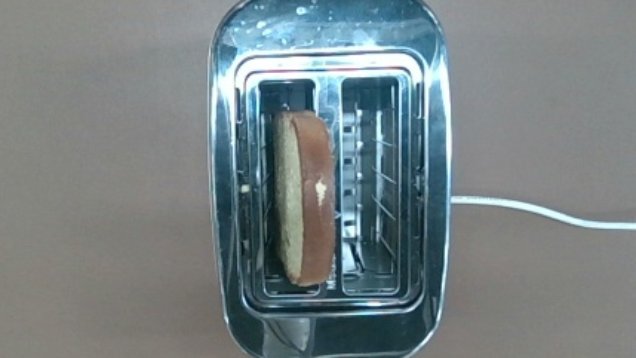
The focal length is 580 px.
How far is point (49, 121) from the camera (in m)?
0.548
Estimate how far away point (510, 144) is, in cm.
54.2
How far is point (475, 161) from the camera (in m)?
0.545
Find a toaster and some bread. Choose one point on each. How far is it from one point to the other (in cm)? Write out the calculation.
Toaster: at (332, 334), depth: about 38.5 cm
Bread: at (306, 199), depth: about 31.9 cm
Difference across the image: about 9.2 cm
Depth difference = 38.5 - 31.9 = 6.6 cm
Straight-line distance = sqrt(difference across the image^2 + depth difference^2) = sqrt(9.2^2 + 6.6^2) = 11.3 cm
